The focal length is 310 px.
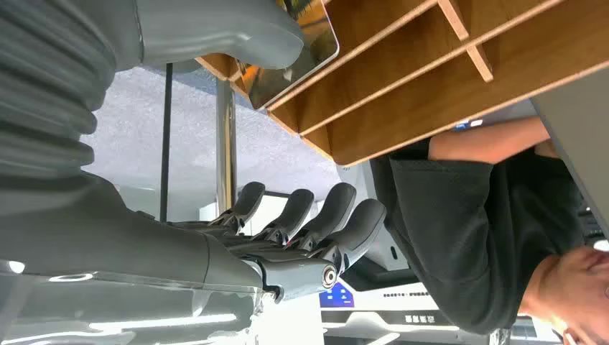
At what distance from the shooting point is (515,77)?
0.465ft

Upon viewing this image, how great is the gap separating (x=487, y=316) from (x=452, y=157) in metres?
0.268

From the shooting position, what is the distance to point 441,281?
0.515m

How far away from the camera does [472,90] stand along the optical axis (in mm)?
156

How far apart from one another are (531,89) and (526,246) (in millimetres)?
547

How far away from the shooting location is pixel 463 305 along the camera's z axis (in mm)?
509

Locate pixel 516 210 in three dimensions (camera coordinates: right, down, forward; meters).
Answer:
(0.402, 0.063, 0.577)

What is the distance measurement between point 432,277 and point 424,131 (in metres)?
0.438

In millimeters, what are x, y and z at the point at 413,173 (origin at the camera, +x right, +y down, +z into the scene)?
(188, -5, 528)

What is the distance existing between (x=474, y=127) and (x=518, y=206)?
0.209m

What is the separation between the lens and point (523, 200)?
593 mm

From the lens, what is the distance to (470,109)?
0.508ft

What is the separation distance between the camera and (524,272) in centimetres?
53.9

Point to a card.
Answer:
[316, 52]

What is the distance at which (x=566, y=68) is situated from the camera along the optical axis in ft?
0.419
